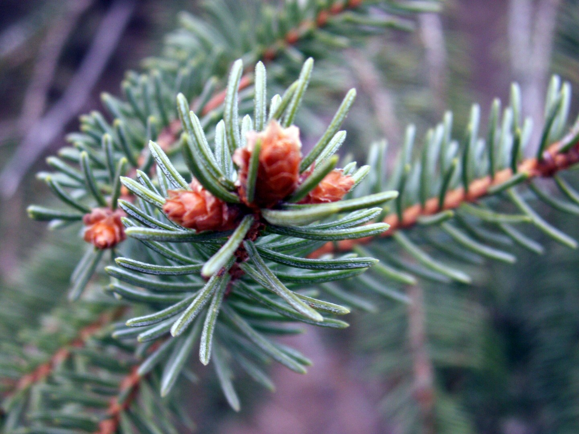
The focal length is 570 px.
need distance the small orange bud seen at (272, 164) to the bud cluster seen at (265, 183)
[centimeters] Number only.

0.2

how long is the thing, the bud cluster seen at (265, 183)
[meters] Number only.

0.018

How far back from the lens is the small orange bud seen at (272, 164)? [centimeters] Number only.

5.6

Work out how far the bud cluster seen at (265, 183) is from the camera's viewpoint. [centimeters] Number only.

5.7

